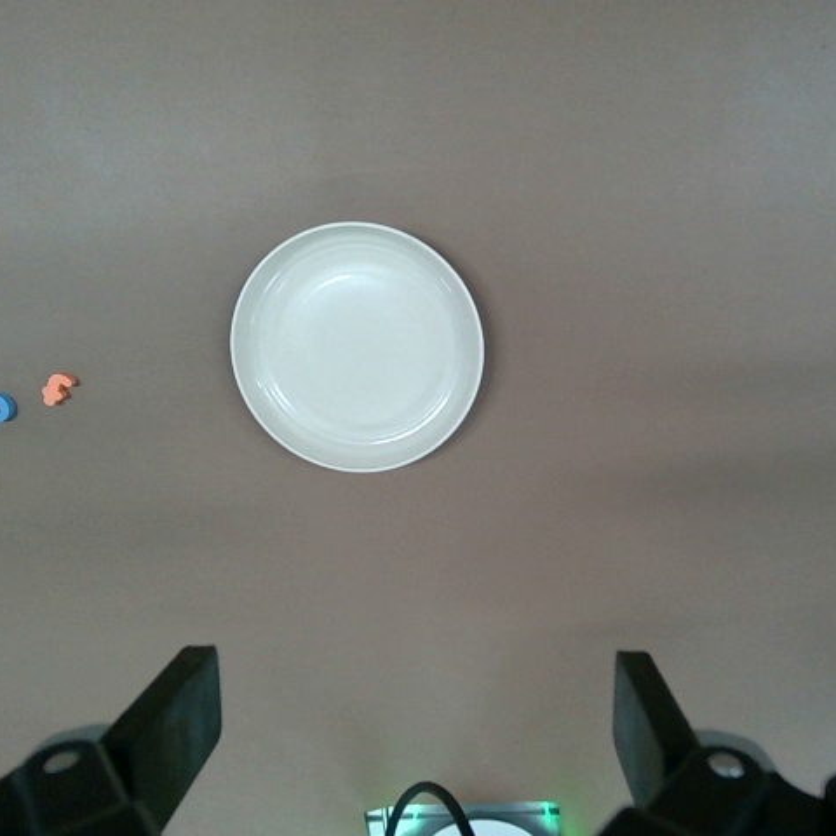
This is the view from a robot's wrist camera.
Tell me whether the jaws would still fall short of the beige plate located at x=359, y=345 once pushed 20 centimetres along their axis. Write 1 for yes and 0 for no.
1
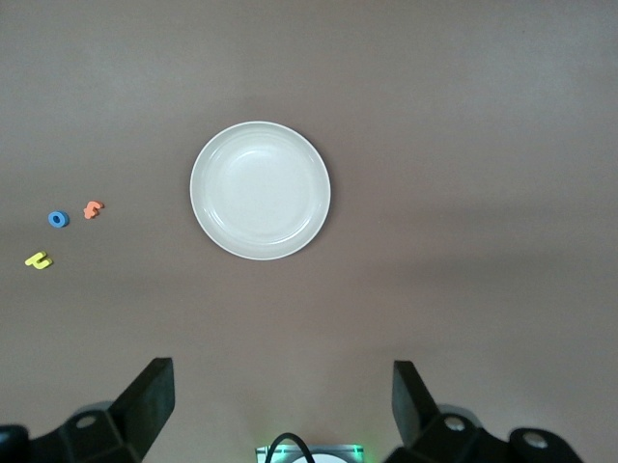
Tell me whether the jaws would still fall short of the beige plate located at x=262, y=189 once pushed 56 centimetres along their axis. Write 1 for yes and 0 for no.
0
